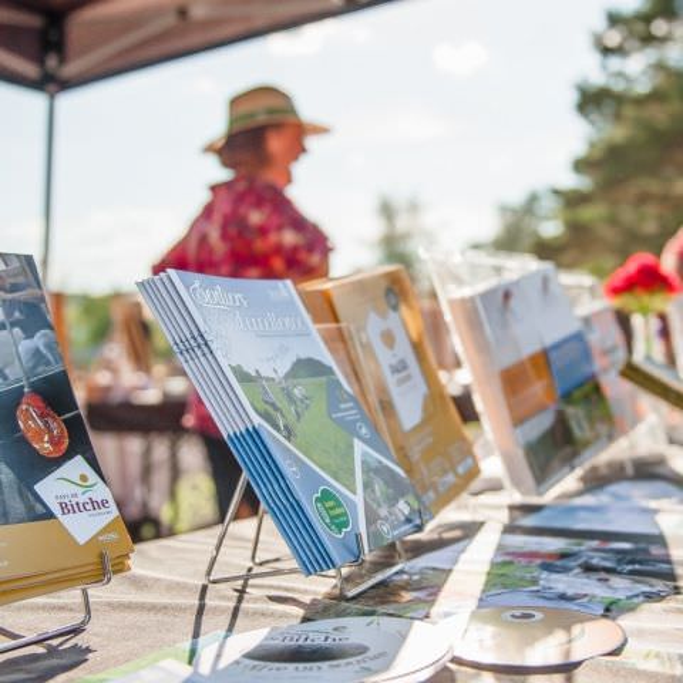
[request] Depth of the brochure with heart icon near 400,377 from the viewer (meters)? Digits only.
[reply] 1.5
[request] Depth of the brochure with landscape photo near 286,416 from the viewer (meters)? Digits only.
[reply] 1.2
[request] Depth of pixel 251,242 from the viewer (meters)? Digits only.
[reply] 1.8
